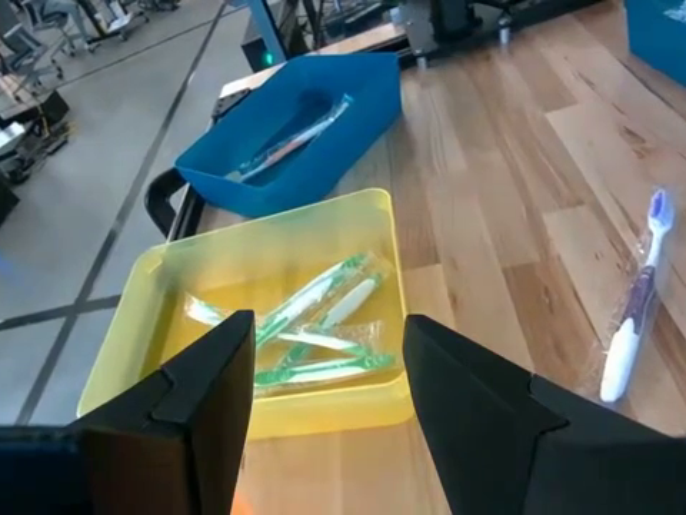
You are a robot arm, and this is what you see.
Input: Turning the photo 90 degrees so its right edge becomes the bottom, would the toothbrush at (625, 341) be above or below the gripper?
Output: below
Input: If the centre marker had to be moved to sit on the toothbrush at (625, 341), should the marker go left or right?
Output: right
